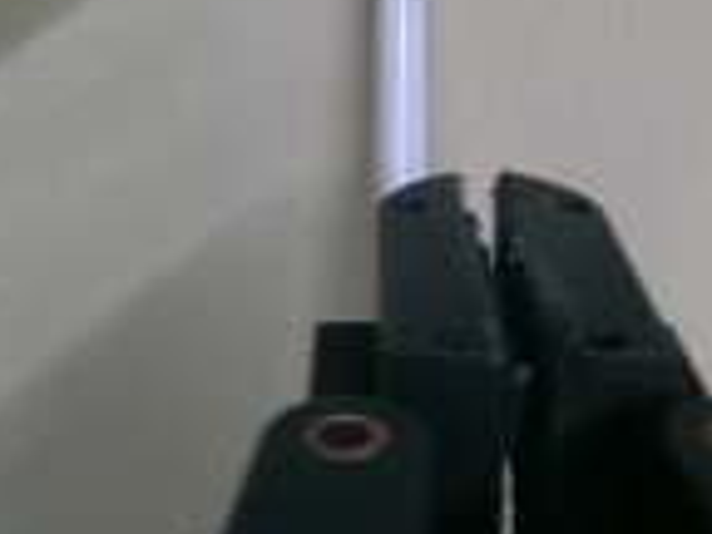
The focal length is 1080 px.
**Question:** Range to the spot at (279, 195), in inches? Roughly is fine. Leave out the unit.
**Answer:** 6

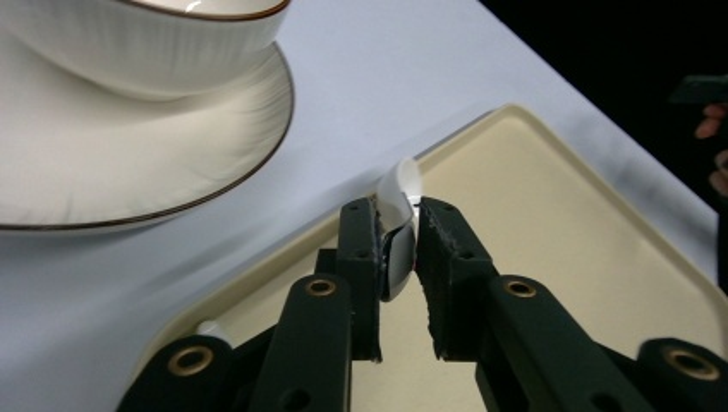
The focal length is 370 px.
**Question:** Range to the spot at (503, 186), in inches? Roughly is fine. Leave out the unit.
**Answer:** 11

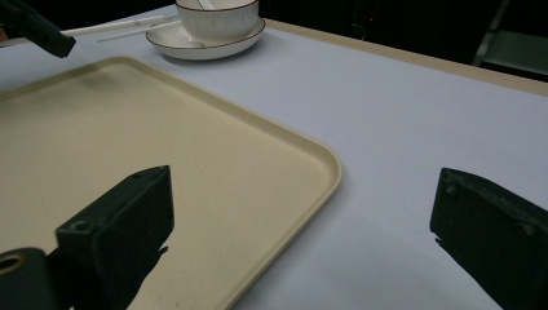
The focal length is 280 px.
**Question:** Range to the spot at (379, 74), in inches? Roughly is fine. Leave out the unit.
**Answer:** 14

